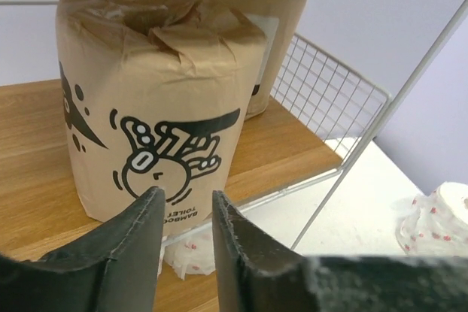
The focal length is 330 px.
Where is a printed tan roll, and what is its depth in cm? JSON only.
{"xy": [160, 53], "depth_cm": 13.9}
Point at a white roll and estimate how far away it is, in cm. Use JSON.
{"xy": [457, 224], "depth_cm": 47.9}
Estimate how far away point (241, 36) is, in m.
0.16
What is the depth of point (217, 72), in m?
0.14
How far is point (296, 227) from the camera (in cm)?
55.4
